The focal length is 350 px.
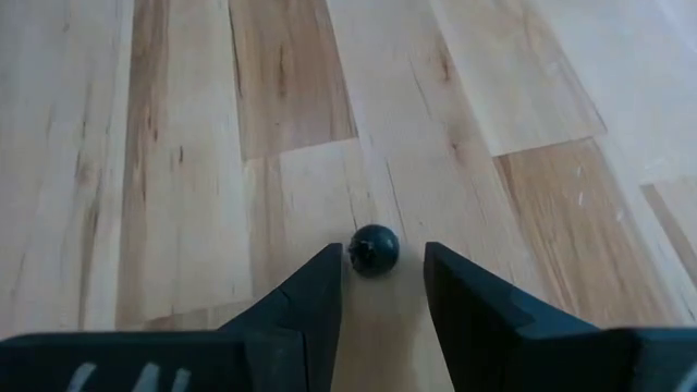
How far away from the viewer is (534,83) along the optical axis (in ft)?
0.456

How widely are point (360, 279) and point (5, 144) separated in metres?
0.151

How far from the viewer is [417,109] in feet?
0.449

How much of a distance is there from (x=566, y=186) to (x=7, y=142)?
21.3 cm

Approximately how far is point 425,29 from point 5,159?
17.7cm

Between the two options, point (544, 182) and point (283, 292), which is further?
point (544, 182)

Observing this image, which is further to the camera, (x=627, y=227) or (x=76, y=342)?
(x=627, y=227)

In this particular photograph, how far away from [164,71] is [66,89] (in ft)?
0.140

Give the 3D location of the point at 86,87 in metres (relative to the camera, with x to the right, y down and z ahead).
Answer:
(-0.114, -0.047, 0.149)

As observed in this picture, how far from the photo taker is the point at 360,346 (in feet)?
0.346

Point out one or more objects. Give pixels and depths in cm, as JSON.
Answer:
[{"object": "small dark round berry", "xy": [375, 249], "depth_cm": 10.5}]

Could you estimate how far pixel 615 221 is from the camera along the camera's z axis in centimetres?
11.6

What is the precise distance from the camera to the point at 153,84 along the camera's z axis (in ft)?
0.486

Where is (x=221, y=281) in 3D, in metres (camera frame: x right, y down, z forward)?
(-0.044, 0.027, 0.115)

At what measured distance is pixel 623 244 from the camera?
113 mm

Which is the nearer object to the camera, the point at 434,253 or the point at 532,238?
the point at 434,253

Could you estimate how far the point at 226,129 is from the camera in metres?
0.138

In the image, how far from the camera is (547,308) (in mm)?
65
